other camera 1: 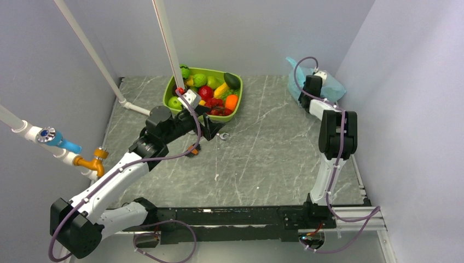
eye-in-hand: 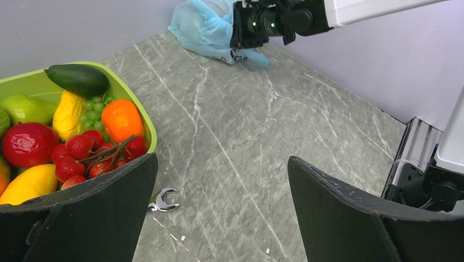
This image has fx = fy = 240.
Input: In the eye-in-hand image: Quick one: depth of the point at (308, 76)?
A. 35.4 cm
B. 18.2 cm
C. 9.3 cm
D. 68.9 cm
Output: D
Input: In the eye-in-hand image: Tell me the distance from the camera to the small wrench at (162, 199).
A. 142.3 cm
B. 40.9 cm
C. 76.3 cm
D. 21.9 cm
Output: B
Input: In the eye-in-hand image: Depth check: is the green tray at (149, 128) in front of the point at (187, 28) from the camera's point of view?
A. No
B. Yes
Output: B
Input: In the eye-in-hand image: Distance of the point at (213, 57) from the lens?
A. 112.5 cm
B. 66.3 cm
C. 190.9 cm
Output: B
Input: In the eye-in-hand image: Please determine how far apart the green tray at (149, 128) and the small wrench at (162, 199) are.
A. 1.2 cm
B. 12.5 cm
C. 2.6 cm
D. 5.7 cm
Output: B
